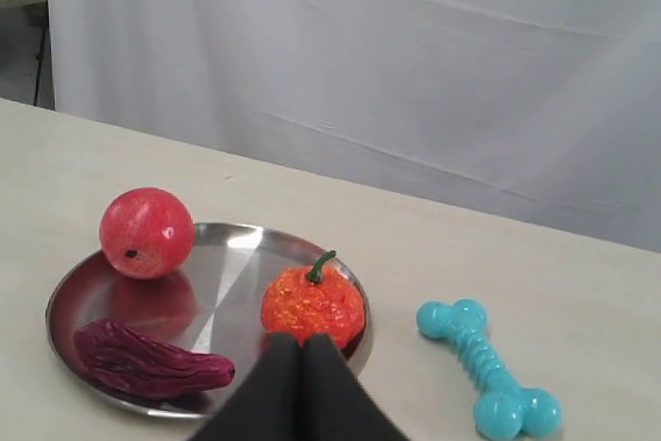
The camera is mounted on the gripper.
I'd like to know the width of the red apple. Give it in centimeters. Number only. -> 8.1
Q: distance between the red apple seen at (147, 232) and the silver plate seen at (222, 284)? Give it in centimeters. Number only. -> 8.6
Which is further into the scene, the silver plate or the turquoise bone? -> silver plate
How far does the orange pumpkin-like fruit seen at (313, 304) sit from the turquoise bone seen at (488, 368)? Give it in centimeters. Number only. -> 13.3
